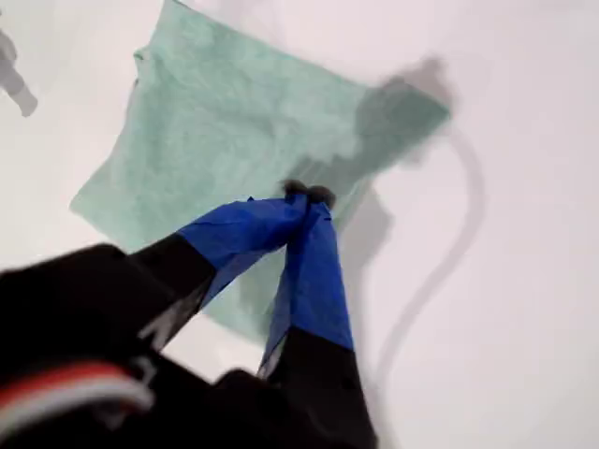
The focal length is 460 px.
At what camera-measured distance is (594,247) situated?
24.7 centimetres

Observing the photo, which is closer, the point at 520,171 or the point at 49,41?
the point at 520,171

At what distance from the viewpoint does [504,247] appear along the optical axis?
26.7cm

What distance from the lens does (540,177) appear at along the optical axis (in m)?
0.25

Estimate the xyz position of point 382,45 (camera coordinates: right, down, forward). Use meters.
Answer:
(0.047, -0.100, 0.256)

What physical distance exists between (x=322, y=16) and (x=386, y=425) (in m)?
0.26

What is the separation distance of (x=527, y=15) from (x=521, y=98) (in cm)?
3.9

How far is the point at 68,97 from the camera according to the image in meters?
0.37

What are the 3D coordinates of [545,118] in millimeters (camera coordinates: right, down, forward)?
(126, -54, 236)

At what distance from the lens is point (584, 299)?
0.854ft

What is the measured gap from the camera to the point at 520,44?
23.0 cm

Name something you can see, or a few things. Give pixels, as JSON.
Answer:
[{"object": "fabric", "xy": [233, 139]}]

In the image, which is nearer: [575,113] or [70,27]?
[575,113]

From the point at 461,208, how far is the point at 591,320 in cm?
9.5

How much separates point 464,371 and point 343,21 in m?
0.23

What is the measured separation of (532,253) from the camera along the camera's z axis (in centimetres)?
26.1

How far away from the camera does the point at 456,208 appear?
0.28 m
